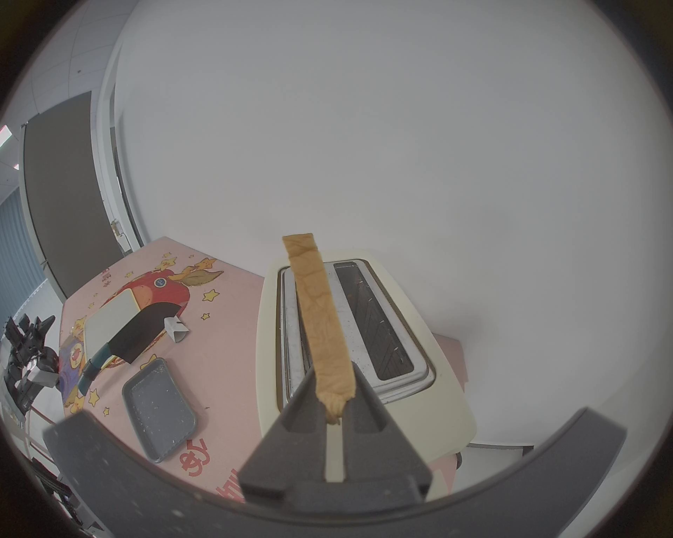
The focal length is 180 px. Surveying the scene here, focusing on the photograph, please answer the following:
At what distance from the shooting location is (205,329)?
294 millimetres

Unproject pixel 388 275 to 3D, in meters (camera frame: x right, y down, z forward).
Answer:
(0.055, 0.007, 0.189)

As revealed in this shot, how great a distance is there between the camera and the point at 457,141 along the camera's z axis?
15.2 centimetres

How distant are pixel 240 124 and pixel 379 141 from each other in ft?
0.81

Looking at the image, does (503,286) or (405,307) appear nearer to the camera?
(405,307)

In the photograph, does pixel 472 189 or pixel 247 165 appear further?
pixel 247 165

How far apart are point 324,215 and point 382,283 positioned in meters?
0.15

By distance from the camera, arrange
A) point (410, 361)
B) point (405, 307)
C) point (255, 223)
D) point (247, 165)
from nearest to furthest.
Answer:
point (410, 361)
point (405, 307)
point (247, 165)
point (255, 223)

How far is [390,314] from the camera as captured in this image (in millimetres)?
142

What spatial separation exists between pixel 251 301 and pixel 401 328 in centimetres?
32.8

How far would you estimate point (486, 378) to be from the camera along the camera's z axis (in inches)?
11.66

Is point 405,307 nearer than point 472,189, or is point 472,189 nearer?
point 405,307

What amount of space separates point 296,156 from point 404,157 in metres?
0.15

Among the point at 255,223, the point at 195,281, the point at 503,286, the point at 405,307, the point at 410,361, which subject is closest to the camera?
the point at 410,361

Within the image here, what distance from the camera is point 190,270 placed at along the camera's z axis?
0.45 meters

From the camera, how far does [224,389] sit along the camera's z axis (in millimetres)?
211

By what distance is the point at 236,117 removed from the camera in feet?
0.78

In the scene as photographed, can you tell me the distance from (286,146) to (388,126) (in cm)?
14.8

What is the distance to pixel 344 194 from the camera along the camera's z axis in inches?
9.43

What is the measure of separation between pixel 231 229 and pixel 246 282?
0.13 meters

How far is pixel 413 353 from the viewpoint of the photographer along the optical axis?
0.363 feet

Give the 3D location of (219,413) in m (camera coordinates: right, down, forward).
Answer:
(-0.160, 0.198, 0.180)

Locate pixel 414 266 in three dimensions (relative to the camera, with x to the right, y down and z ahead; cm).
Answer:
(11.5, -0.4, 25.9)
